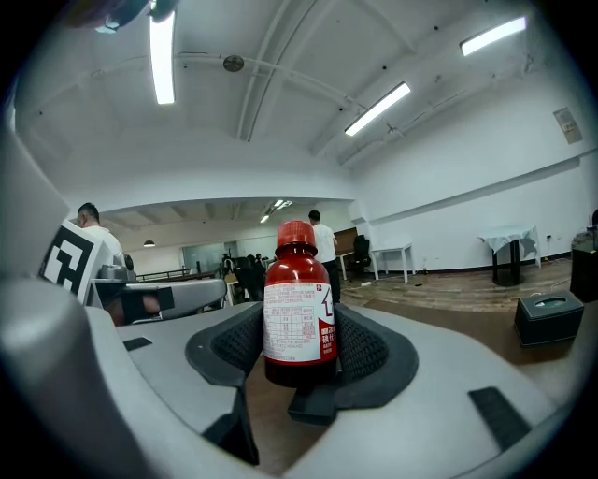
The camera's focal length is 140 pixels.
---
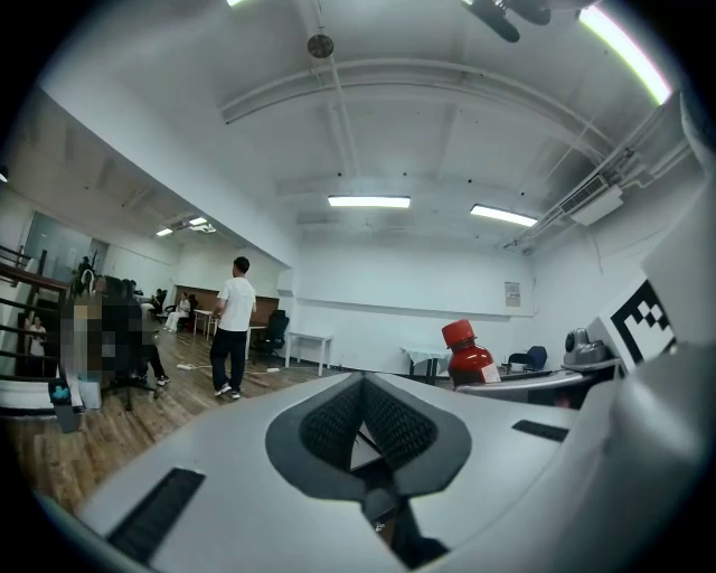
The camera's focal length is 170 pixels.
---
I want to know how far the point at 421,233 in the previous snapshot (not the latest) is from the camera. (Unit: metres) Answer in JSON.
{"value_m": 2.73}
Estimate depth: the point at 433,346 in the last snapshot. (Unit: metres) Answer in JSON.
{"value_m": 3.55}
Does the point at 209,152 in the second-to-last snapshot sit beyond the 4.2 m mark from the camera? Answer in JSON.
{"value": false}
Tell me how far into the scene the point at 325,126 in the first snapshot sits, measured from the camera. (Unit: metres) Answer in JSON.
{"value_m": 2.75}
